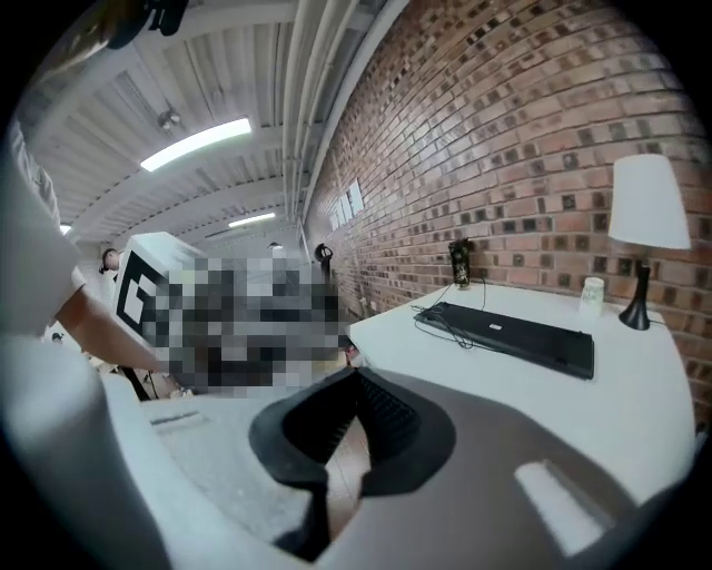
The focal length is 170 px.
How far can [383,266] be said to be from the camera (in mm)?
1412

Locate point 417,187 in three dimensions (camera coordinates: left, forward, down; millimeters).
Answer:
(-333, 820, -527)

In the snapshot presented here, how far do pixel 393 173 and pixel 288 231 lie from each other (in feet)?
15.438

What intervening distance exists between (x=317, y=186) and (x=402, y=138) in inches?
93.07

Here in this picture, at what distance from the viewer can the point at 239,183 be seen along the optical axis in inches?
111.58

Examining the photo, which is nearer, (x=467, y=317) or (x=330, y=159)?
(x=467, y=317)

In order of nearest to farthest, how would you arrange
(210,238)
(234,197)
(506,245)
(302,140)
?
(506,245), (302,140), (234,197), (210,238)

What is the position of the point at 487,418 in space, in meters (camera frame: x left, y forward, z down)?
(-0.170, 0.149, 0.175)

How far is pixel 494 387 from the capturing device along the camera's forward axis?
195 millimetres

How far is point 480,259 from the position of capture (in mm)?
621

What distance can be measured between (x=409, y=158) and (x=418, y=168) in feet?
0.320

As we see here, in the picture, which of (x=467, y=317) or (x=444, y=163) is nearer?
(x=467, y=317)

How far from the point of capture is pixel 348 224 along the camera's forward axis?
1879 millimetres

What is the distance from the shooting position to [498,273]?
21.77 inches

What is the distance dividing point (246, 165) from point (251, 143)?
109.9 centimetres

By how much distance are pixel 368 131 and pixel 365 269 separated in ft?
4.147

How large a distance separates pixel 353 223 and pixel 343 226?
1.167 feet

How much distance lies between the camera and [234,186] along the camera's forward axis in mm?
2886

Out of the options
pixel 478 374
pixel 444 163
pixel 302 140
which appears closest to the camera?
pixel 478 374

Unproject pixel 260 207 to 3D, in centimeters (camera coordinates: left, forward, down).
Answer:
(272.9, 414.9, -215.6)

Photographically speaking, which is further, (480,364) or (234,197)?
(234,197)

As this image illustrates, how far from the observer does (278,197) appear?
3907mm

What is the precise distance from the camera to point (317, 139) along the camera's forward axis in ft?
6.400
